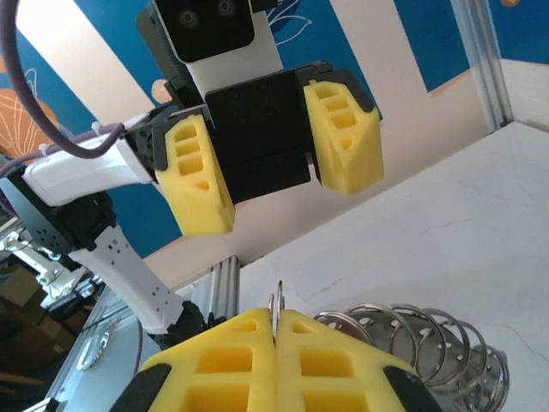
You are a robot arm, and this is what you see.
**The point at (114, 97): how much farther than the point at (243, 320)? No need to be exact.**
Roughly 0.62 meters

**how far away is the point at (93, 244) from the camera in this shot
No need to be exact.**
Roughly 0.45 meters

**Based on this photo, what's the distance between the point at (271, 199) and the point at (93, 244)? No need to be exact.**
Roughly 0.46 meters

**Distance from camera: which is greater, the point at (91, 206) or the point at (424, 69)?**
The point at (424, 69)

**What's the z-distance of the point at (271, 199) from the camera? No need to be exact.**
Roughly 0.84 meters

**How far away does the point at (515, 45) sit from the point where this was shot? No need to be exact.**
Roughly 0.63 meters

